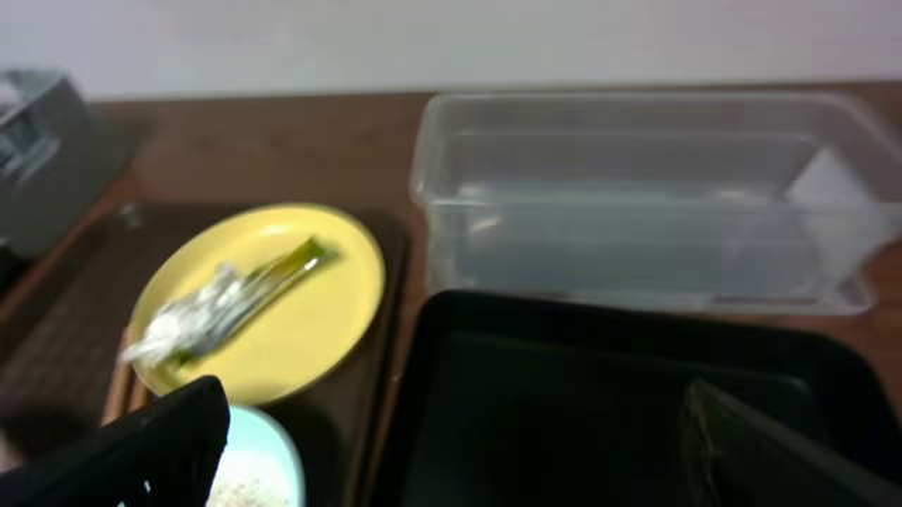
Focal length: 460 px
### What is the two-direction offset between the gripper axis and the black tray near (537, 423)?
It's 5.6 centimeters to the right and 14.6 centimeters down.

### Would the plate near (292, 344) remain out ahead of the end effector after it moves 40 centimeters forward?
No.

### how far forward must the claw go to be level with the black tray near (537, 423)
Roughly 14.5 centimeters.

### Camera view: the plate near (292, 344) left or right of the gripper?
I'd say left.

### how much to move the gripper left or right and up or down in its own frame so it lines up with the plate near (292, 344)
To line the gripper up with the plate near (292, 344) in its own frame, it should move 11.3 centimeters to the left and 12.8 centimeters down.

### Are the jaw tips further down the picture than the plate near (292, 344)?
Yes.

